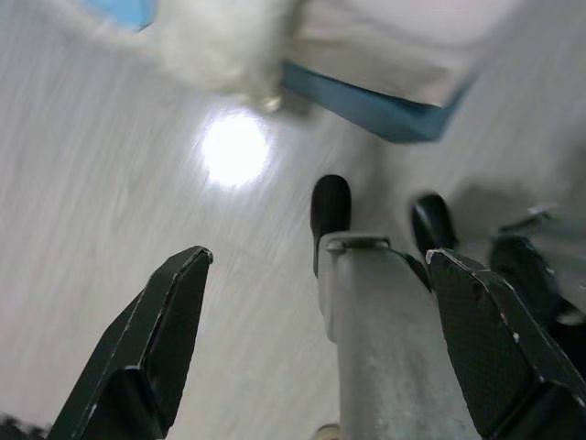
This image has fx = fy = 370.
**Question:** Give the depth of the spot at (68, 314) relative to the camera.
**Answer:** 678 millimetres

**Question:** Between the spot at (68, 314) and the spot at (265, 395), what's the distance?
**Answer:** 397 millimetres

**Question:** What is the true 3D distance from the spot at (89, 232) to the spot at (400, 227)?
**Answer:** 549 millimetres

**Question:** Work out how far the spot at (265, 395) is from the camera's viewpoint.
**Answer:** 724 millimetres

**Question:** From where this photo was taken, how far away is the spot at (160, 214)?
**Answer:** 649 millimetres

